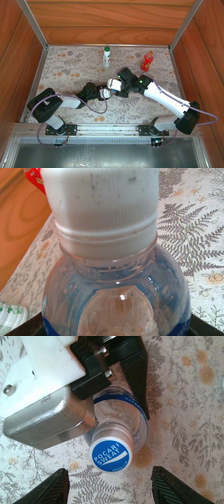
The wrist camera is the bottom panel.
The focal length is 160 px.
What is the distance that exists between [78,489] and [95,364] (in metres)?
0.25

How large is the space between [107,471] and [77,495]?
187 millimetres

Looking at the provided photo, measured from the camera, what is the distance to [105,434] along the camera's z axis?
0.10m

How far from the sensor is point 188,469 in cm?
31.4

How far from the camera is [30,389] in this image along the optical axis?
6.8 cm

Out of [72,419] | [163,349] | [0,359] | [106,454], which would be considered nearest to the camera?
[72,419]

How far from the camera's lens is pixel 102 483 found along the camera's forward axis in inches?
10.67

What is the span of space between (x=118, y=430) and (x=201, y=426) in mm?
283

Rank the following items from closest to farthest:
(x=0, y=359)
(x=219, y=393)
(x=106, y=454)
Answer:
(x=106, y=454), (x=0, y=359), (x=219, y=393)

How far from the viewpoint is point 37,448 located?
8.6 centimetres

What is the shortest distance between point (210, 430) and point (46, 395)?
0.35 m

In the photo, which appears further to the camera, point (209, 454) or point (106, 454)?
point (209, 454)

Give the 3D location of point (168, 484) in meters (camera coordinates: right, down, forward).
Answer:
(0.025, 0.029, 0.070)

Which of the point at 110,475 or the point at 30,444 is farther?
the point at 110,475

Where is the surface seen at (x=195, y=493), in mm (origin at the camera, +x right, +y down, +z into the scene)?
(33, 29, 61)

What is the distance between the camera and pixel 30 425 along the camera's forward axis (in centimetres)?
6.8

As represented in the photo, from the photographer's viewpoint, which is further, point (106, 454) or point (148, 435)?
point (148, 435)

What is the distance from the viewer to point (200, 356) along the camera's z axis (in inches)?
13.04

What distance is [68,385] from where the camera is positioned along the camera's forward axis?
67 mm

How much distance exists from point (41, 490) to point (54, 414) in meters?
0.03

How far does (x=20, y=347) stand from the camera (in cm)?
24.7

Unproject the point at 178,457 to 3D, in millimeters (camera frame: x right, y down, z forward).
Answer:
(130, 74, 309)
